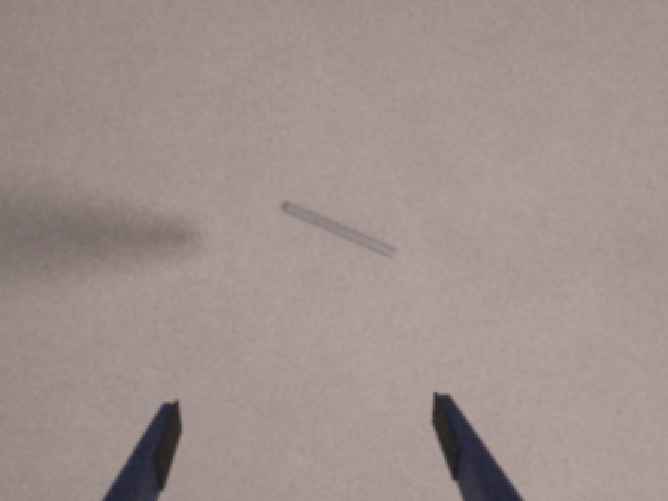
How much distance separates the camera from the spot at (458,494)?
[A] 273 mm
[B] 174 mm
[A] 273 mm
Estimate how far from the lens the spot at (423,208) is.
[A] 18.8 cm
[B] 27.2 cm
[B] 27.2 cm
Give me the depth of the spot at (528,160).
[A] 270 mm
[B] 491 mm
[A] 270 mm
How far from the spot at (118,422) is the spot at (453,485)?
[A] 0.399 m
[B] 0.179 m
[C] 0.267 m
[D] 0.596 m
[B] 0.179 m
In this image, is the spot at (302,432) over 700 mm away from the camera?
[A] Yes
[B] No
[B] No
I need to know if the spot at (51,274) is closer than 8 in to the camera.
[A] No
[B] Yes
[A] No
